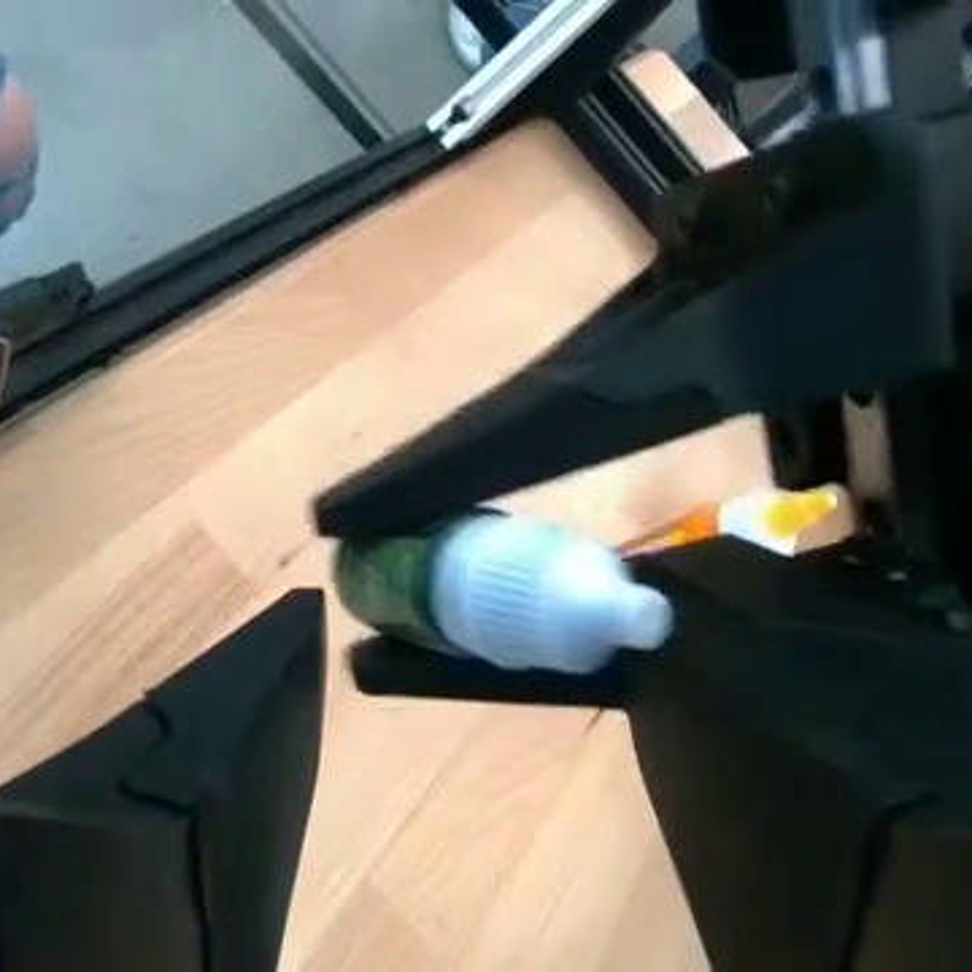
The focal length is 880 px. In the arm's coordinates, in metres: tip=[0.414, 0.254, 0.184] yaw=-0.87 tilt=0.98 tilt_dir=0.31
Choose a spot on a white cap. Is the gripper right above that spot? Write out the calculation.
White cap: pixel (562, 600)
Going straight down, the gripper lands at: (484, 630)
Offset right in the picture ≈ -0.003 m
Offset up in the picture ≈ -0.003 m
Picture right, in the arm's axes = (cos(yaw), sin(yaw)) = (cos(-0.87), sin(-0.87)) = (0.645, -0.764)
Picture up, in the arm's axes = (-sin(yaw), cos(yaw)) = (0.764, 0.645)
Move = offset right × picture right + offset up × picture up = -0.003 × (0.645, -0.764) + (-0.003) × (0.764, 0.645) = (-0.004, 0.000) m
New position = tip + move = (0.414, 0.254) + (-0.004, 0.000) = (0.410, 0.254) m
Distance to move = √((-0.004)² + 0.000²) = 0.004 m
Lined up (within 0.02 m)? 0.004 < 0.02, so yes
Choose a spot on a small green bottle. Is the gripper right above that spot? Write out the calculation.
Small green bottle: pixel (392, 573)
Going straight down, the gripper lands at: (484, 630)
Offset right in the picture ≈ -0.012 m
Offset up in the picture ≈ 0.006 m
Picture right, in the arm's axes = (cos(yaw), sin(yaw)) = (cos(-0.87), sin(-0.87)) = (0.645, -0.764)
Picture up, in the arm's axes = (-sin(yaw), cos(yaw)) = (0.764, 0.645)
Move = offset right × picture right + offset up × picture up = -0.012 × (0.645, -0.764) + 0.006 × (0.764, 0.645) = (-0.003, 0.013) m
New position = tip + move = (0.414, 0.254) + (-0.003, 0.013) = (0.411, 0.267) m
Distance to move = √((-0.003)² + 0.013²) = 0.013 m
Lined up (within 0.02 m)? 0.013 < 0.02, so yes
